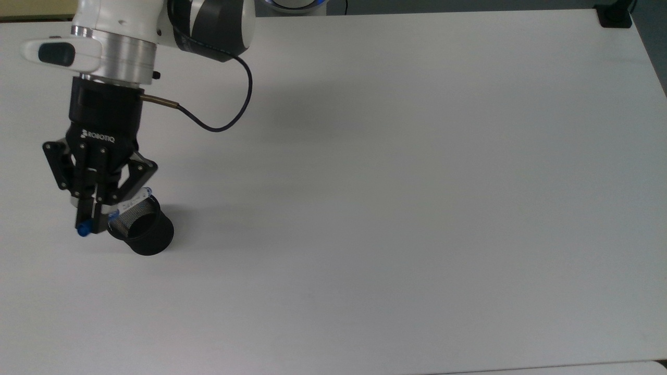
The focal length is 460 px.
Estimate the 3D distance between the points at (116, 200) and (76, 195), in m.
0.05
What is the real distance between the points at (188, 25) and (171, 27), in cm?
2.3
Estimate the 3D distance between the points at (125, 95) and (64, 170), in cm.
12.1
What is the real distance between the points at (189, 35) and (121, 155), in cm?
16.7
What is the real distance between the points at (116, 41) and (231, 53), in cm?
14.8
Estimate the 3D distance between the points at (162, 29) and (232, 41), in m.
0.09
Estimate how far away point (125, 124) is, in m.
0.51
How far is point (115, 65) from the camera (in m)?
0.48
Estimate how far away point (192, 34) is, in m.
0.56
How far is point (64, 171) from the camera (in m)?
0.54
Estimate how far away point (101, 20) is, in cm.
47.3
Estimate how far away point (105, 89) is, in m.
0.49
